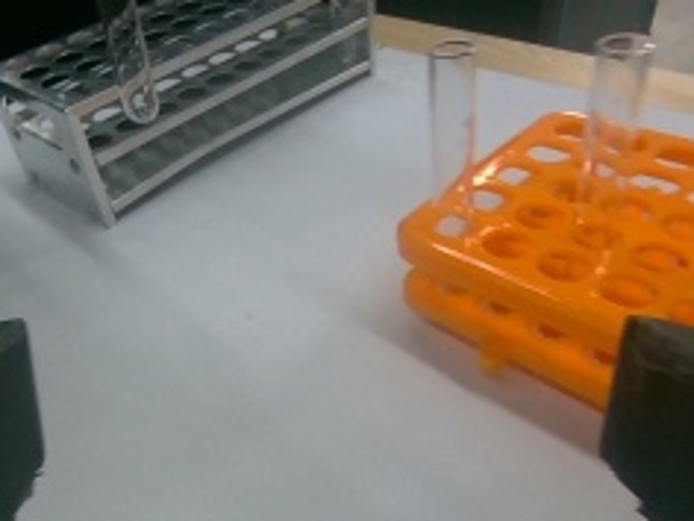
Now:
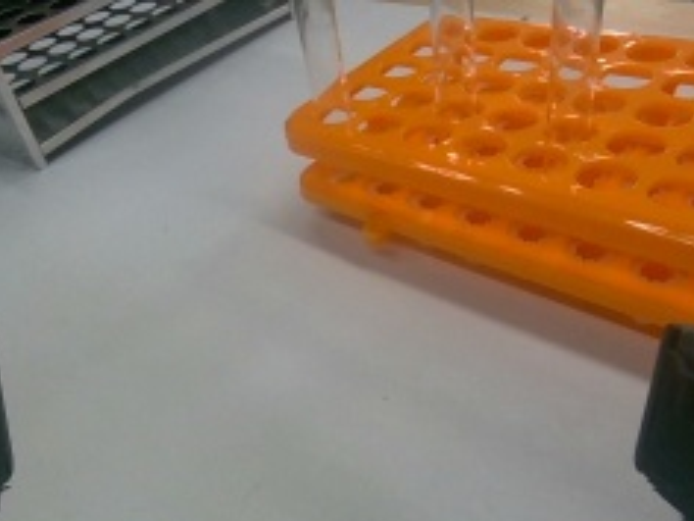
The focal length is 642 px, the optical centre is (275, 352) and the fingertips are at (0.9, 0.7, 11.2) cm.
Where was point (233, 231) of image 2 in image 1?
[324, 327]
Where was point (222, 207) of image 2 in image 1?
[310, 297]
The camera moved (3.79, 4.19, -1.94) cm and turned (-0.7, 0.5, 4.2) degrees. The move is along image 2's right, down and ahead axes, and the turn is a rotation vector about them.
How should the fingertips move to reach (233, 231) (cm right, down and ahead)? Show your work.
In image 1: (324, 327)
Lens distortion: small
Without the rotation = (324, 327) rotated by (0.7, -0.5, -4.2) degrees = (316, 316)
Parallax in y = 316 - 231 = 85 px
Pixels from centre = 316 - 352 = -36 px
Depth = (focal length * move down - pixels from centre * move ahead) / parallax = (642 * 4.19 - (-36) * (-1.94)) / 85 = (2689.98 - 69.84) / 85 = 2620.14 / 85 = 30.8 cm
Right of the camera = (x - centre x) * depth / focal length = (233 - 275) * 30.8 / 642 = -2.0 cm
Down from the camera = (y - centre y) * depth / focal length = (231 - 352) * 30.8 / 642 = -5.8 cm
From the fingertips = (right, down, depth) - fingertips = (-2.0, -5.8, 30.8) - (0.9, 0.7, 11.2) = (-2.9, -6.5, 19.6) cm
Would the fingertips close on that exact spot? no
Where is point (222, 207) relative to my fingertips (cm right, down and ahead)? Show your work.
In image 1: (310, 297)
Lens distortion: small
Without the rotation = (310, 297) rotated by (0.7, -0.5, -4.2) degrees = (300, 287)
Parallax in y = 287 - 207 = 80 px
Pixels from centre = 287 - 352 = -65 px
Depth = (focal length * move down - pixels from centre * move ahead) / parallax = (642 * 4.19 - (-65) * (-1.94)) / 80 = (2689.98 - 126.1) / 80 = 2563.88 / 80 = 32.0 cm
Right of the camera = (x - centre x) * depth / focal length = (222 - 275) * 32.0 / 642 = -2.6 cm
Down from the camera = (y - centre y) * depth / focal length = (207 - 352) * 32.0 / 642 = -7.2 cm
From the fingertips = (right, down, depth) - fingertips = (-2.6, -7.2, 32.0) - (0.9, 0.7, 11.2) = (-3.5, -7.9, 20.8) cm
Would the fingertips close on that exact spot? no
